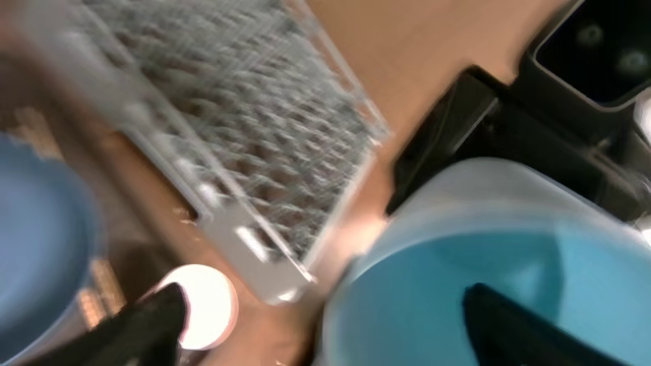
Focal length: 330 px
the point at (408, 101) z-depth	33.7 in.
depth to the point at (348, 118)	31.5 in.
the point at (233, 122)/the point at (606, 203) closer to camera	The point at (606, 203).
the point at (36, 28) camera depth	14.1 in.
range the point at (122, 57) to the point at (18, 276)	9.2 in.
